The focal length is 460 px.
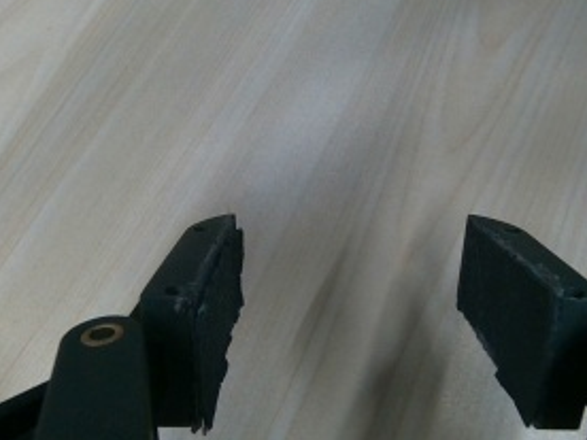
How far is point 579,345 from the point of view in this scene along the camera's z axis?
0.069 m

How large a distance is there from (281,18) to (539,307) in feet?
0.483

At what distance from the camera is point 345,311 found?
0.131m

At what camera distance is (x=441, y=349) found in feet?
0.404

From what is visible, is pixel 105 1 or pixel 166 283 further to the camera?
pixel 105 1

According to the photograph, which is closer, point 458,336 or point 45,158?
point 458,336

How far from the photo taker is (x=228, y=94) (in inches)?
6.60

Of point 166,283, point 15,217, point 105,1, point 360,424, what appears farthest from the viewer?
point 105,1

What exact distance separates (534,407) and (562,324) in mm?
15

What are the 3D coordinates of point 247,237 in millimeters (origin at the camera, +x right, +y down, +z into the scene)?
(-14, 5, 145)

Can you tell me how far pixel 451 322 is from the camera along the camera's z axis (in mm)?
125

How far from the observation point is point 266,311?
135mm

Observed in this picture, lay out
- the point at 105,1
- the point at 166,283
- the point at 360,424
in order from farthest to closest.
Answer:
the point at 105,1 > the point at 360,424 > the point at 166,283

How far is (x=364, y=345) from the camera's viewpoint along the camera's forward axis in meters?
0.127

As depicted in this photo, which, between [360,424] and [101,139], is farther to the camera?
[101,139]

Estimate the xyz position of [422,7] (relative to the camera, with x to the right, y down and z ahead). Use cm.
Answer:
(4.8, -7.9, 16.9)

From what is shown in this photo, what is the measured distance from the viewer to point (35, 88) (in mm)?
184

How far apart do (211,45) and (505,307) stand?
14.5cm

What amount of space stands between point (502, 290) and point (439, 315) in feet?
0.153

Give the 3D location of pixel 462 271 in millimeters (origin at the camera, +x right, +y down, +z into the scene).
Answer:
(37, 11, 98)

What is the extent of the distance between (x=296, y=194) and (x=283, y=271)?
2.6cm

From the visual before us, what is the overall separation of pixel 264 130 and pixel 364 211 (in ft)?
0.151

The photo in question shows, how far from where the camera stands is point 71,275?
0.490 feet
